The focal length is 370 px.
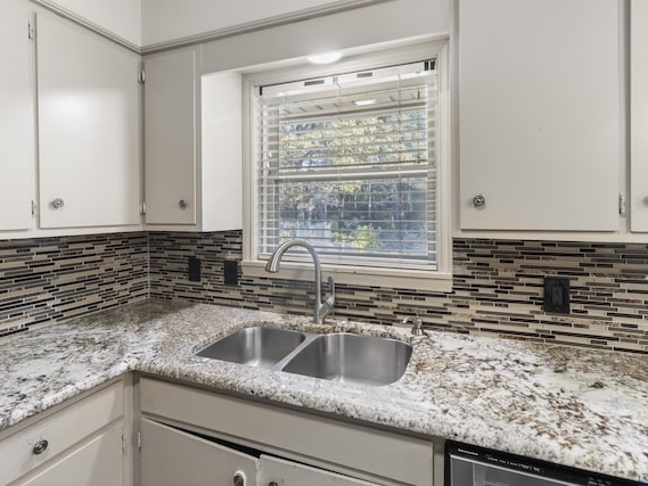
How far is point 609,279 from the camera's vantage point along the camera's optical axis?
127 centimetres

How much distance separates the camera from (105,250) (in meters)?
1.84

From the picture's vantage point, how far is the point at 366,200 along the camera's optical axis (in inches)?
65.4

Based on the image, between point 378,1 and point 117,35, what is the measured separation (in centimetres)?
108

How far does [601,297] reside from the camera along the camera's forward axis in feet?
4.22

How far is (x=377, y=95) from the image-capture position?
1612 mm

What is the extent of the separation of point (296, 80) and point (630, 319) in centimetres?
161

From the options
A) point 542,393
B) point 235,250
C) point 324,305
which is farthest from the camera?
point 235,250

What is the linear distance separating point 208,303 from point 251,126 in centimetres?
92

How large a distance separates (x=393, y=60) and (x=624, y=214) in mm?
1007

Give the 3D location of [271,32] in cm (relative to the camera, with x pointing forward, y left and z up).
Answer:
(148, 21, 83)

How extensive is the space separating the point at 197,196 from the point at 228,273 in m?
0.45

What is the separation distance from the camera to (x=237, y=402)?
3.53ft

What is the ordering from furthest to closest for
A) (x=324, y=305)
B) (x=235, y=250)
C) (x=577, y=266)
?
(x=235, y=250)
(x=324, y=305)
(x=577, y=266)

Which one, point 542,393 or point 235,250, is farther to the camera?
point 235,250

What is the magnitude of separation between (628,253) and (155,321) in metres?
1.82

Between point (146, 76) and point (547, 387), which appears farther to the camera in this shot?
point (146, 76)

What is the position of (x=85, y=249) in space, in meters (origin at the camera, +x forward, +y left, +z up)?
(1.74, 1.11, -0.03)

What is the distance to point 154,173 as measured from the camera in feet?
5.53

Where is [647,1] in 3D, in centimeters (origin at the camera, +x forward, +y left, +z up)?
(98, -85, 64)

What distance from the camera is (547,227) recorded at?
1.09 metres

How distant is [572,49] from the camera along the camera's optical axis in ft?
3.46

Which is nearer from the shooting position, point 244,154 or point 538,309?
point 538,309
